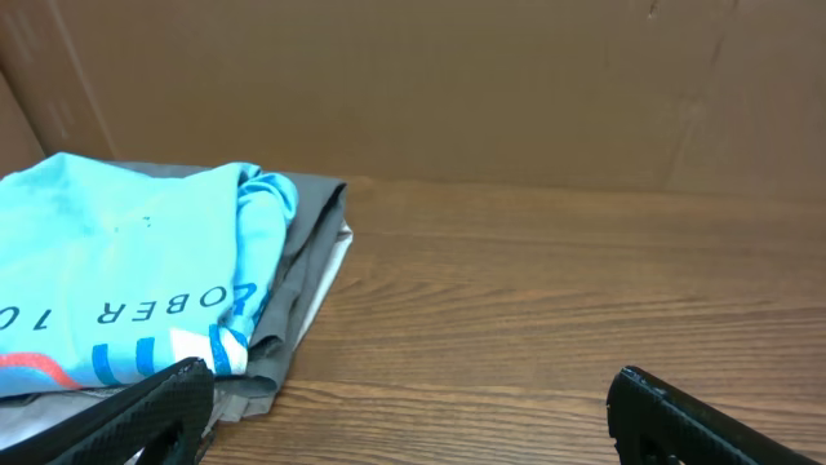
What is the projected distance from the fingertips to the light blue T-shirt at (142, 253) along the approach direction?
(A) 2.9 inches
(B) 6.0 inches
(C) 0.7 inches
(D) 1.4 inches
B

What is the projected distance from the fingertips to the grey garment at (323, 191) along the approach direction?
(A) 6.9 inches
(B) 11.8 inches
B

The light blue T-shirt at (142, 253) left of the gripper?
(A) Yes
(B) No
A

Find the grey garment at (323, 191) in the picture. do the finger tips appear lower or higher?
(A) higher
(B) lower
B

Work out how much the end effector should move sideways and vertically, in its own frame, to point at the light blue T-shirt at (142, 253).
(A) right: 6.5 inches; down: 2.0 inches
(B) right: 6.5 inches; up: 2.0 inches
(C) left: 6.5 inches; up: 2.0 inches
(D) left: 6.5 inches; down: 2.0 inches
D

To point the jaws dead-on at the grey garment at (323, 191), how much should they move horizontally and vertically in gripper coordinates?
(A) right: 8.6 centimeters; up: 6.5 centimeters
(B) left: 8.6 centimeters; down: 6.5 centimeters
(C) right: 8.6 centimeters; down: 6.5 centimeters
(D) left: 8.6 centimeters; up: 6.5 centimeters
B

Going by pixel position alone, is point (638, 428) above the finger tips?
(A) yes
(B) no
B

